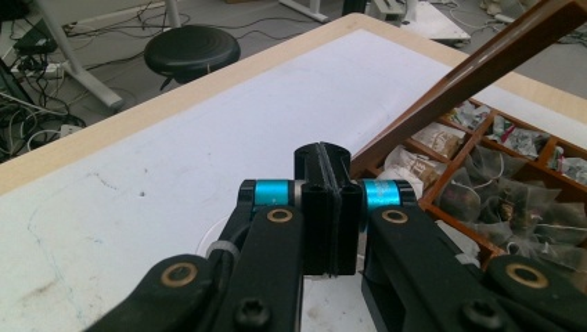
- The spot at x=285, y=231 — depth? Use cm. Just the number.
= 7.0
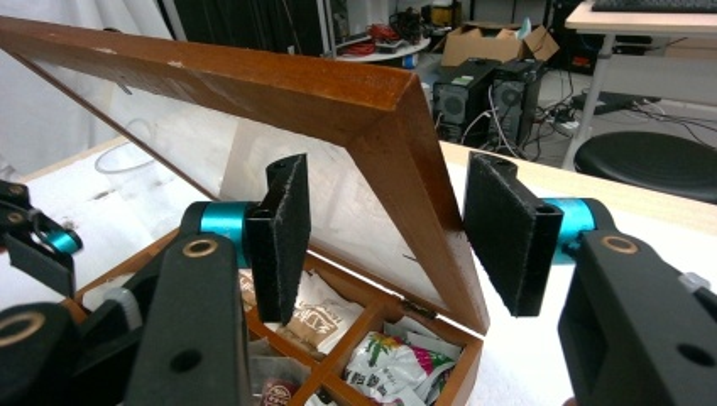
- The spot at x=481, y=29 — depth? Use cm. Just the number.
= 254.1
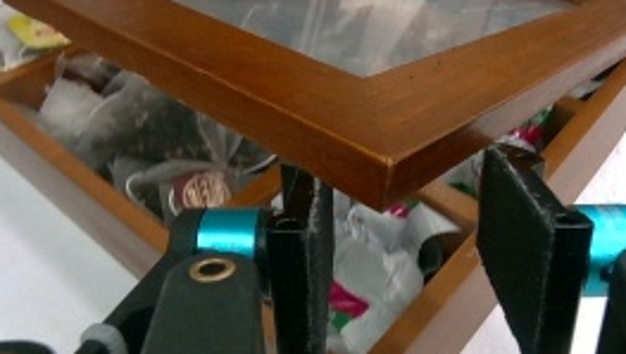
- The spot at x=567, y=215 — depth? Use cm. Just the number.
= 7.7
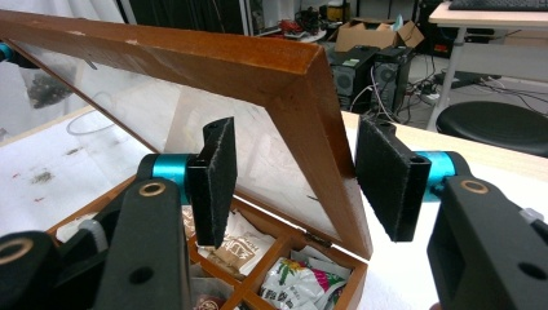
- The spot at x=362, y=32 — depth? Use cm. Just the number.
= 233.3
